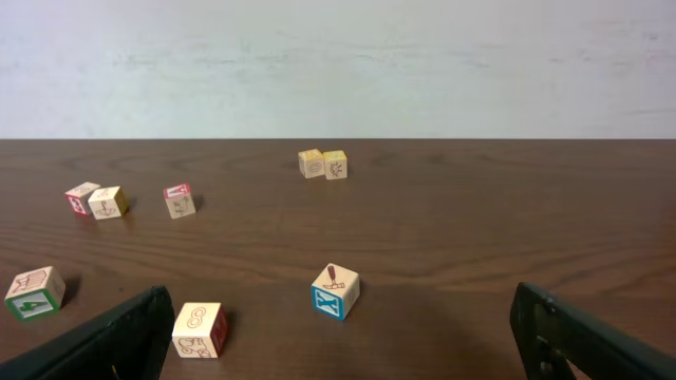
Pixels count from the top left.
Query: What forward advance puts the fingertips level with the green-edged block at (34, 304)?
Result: Close to 0.151 m.
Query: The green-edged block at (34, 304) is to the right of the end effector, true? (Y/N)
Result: N.
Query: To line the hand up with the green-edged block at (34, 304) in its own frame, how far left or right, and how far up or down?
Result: Move the gripper 0.260 m to the left and 0.141 m down.
